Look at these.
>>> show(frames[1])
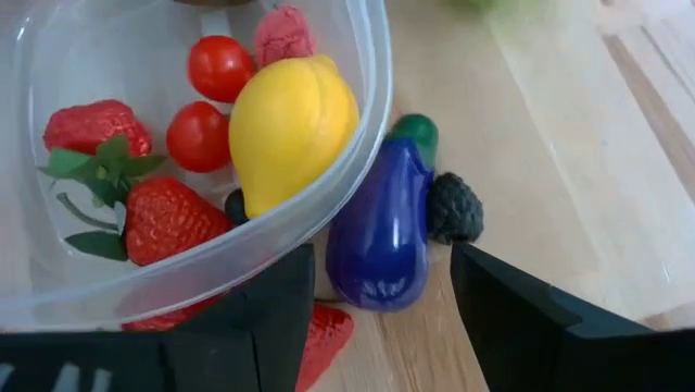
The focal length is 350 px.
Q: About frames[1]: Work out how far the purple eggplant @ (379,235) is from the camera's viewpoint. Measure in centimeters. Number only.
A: 11.4
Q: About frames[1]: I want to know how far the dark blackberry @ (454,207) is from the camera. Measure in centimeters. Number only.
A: 12.0
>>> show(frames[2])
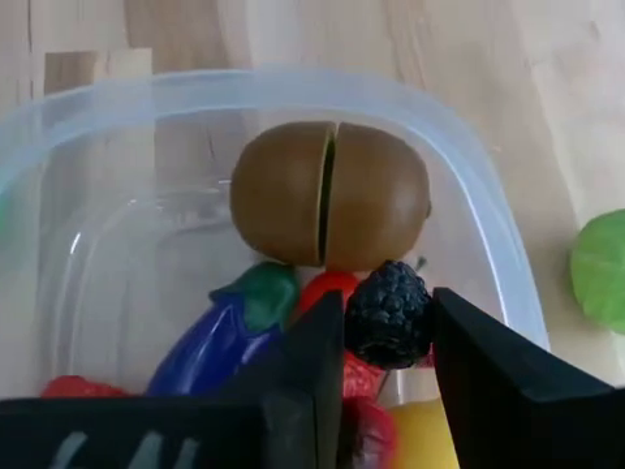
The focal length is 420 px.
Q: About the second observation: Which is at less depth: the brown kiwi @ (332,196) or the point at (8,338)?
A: brown kiwi @ (332,196)
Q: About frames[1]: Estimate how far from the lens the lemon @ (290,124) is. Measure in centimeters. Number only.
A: 10.5
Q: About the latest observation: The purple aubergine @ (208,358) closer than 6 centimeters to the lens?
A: no
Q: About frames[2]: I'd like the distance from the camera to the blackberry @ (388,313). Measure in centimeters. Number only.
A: 9.6
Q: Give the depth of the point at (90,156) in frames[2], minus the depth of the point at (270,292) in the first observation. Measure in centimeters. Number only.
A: 10.5
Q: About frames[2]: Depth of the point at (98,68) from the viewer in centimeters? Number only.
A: 19.0
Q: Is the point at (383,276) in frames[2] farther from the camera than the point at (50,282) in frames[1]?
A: no
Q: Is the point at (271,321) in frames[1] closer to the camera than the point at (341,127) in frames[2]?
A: yes
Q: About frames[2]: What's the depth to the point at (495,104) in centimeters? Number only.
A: 19.2
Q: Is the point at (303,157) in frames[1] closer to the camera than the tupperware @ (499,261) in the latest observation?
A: yes
